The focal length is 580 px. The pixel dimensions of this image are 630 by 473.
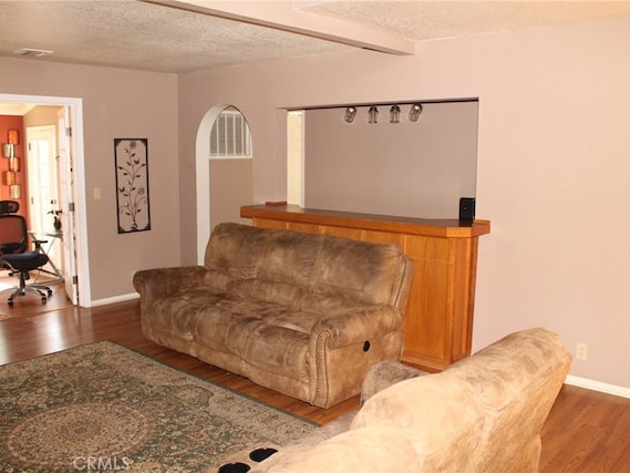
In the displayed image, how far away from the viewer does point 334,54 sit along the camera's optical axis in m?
5.19

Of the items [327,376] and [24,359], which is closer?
[327,376]

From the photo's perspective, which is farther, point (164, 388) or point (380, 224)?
point (380, 224)

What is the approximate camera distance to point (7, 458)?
307 centimetres

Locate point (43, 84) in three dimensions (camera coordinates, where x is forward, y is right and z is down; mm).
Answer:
(5769, -2699, -1510)

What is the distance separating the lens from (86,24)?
408 centimetres

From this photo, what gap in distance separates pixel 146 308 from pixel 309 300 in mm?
1428

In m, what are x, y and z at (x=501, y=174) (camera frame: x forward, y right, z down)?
(4.33, 1.41, -0.47)

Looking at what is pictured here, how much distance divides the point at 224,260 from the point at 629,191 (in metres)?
3.18

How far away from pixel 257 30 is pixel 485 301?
2.71m

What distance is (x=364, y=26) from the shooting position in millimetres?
4000

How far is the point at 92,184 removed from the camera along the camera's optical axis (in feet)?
20.4

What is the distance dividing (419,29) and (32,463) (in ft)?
12.0

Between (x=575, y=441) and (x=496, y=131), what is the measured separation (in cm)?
222

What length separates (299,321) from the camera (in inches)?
161

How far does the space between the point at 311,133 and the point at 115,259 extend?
103 inches

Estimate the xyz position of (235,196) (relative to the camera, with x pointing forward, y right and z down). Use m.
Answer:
(7.67, -1.06, -0.53)

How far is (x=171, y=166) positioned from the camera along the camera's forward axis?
690 centimetres

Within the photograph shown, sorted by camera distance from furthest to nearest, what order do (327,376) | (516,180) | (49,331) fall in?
(49,331), (516,180), (327,376)

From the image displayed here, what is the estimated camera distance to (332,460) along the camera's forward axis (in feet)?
4.65

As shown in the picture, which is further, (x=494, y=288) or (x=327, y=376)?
(x=494, y=288)

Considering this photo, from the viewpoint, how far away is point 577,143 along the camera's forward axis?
3942 mm

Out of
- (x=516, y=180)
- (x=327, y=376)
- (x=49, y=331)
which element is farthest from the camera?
(x=49, y=331)
